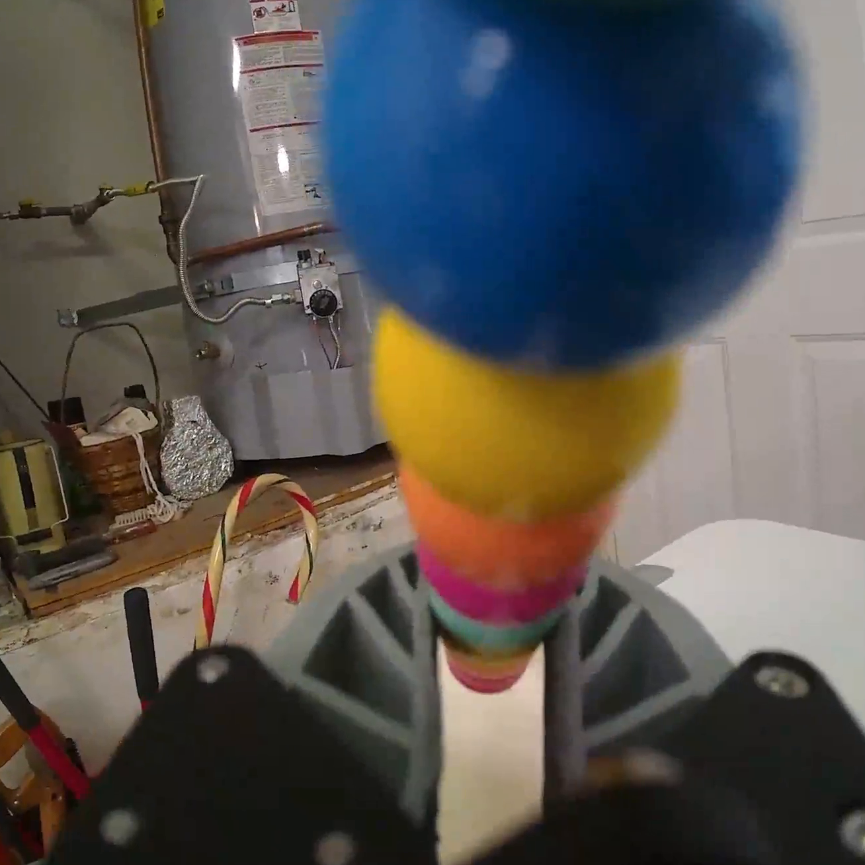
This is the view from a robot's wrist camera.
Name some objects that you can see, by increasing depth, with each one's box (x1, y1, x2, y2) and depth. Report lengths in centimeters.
wicker basket: [76, 427, 161, 516]; 120.4 cm
silver foil object: [161, 395, 235, 503]; 135.6 cm

